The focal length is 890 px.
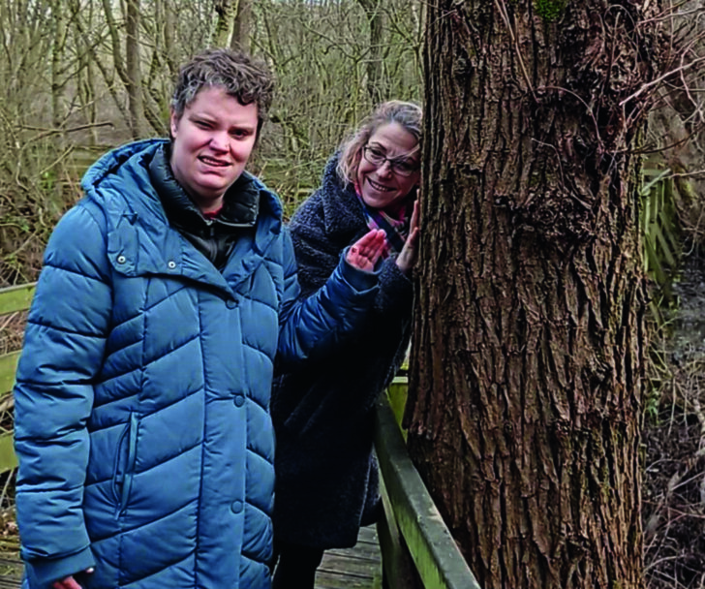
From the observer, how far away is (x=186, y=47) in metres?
9.95

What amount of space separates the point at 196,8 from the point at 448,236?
8.63 m

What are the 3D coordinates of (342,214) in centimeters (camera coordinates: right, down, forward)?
(-3, -23, 255)

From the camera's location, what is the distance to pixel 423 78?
2217mm

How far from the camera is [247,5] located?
8.95m

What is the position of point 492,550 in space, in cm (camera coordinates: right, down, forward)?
(32, 59, 205)

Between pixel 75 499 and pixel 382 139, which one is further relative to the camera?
pixel 382 139

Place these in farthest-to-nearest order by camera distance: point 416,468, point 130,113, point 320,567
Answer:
point 130,113, point 320,567, point 416,468

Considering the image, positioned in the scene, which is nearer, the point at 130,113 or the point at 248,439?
the point at 248,439

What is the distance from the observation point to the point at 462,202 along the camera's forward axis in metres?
2.02

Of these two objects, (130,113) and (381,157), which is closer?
(381,157)

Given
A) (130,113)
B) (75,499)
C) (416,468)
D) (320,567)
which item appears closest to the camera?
(75,499)

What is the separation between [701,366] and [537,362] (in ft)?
21.7

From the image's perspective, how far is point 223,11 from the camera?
7453 mm

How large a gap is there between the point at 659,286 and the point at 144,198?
8.60 meters

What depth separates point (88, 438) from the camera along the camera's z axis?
185 cm

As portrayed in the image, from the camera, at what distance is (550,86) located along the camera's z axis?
186cm

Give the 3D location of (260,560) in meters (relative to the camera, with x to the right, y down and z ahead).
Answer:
(-0.22, 0.64, 2.15)

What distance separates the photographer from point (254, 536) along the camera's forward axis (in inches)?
82.4

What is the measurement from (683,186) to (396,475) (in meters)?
8.38

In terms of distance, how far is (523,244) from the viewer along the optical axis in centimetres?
194

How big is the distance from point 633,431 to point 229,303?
0.98 meters

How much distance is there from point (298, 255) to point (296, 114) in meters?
7.58
